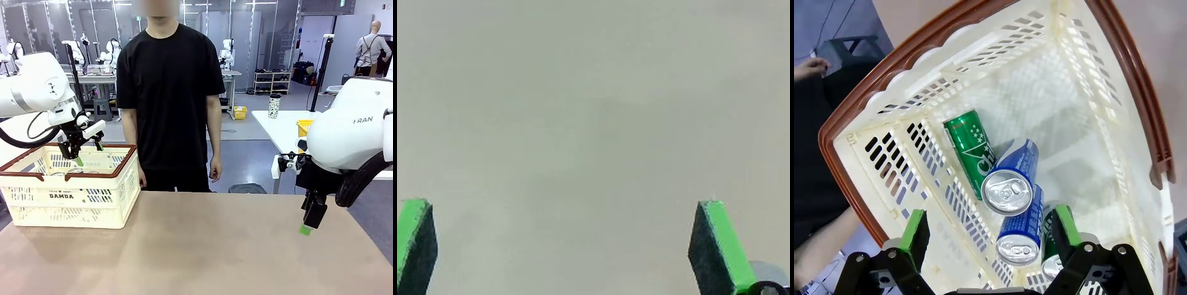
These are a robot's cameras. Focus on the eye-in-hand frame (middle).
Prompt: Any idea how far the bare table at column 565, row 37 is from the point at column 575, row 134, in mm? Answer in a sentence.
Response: The distance from the bare table at column 565, row 37 to the point at column 575, row 134 is 67 mm.

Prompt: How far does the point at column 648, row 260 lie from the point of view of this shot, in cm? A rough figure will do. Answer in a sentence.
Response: The distance from the camera to the point at column 648, row 260 is 37 cm.

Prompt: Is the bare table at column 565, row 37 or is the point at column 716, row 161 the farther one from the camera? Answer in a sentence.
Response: Measured from the camera, the farther of the bare table at column 565, row 37 and the point at column 716, row 161 is the point at column 716, row 161.

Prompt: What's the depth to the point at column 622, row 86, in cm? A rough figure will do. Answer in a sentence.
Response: The distance between the lens and the point at column 622, row 86 is 31 cm.

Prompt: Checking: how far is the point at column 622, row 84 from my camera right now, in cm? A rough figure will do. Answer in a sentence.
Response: The depth of the point at column 622, row 84 is 31 cm.

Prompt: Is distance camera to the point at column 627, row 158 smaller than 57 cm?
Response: Yes.

